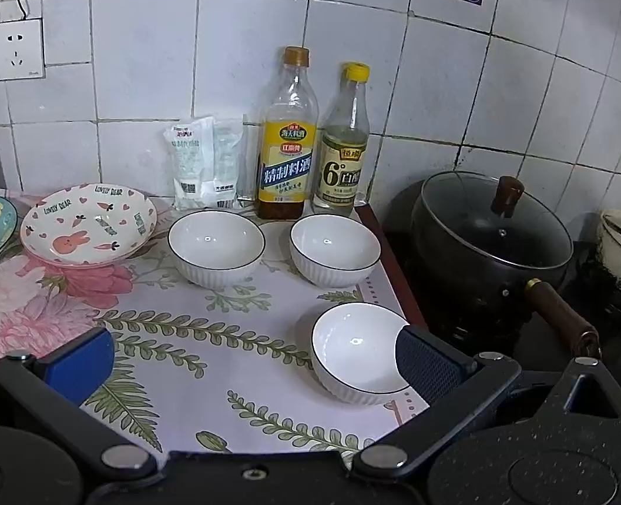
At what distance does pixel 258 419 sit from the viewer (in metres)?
0.423

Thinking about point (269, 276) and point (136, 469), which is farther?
point (269, 276)

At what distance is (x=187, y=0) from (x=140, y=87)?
5.95 inches

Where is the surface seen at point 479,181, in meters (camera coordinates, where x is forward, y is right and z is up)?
(0.684, 0.282, 0.113)

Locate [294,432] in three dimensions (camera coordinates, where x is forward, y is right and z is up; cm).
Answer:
(41.9, -1.3, -18.2)

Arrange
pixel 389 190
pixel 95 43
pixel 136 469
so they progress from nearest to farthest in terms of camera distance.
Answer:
pixel 136 469
pixel 95 43
pixel 389 190

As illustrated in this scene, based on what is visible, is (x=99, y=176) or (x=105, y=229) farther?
(x=99, y=176)

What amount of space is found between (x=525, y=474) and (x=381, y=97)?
0.677 meters

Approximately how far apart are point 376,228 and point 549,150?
0.419 meters

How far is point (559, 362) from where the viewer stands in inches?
24.98

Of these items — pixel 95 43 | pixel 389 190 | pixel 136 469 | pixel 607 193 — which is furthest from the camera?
pixel 607 193

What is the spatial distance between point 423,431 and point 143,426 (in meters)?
0.394

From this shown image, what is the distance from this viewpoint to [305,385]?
46.8cm

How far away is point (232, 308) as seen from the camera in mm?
536

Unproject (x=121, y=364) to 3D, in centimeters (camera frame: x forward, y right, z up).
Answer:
(43.7, -20.2, -12.4)

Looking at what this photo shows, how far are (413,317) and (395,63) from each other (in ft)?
1.250

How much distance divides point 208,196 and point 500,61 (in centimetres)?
54.2

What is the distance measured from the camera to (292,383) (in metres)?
0.467

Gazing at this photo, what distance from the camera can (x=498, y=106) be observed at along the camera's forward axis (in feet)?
2.316

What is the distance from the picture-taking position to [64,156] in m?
0.627

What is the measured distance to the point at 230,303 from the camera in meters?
0.542

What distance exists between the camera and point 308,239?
23.99 inches

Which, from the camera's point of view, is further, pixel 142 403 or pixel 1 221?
pixel 1 221
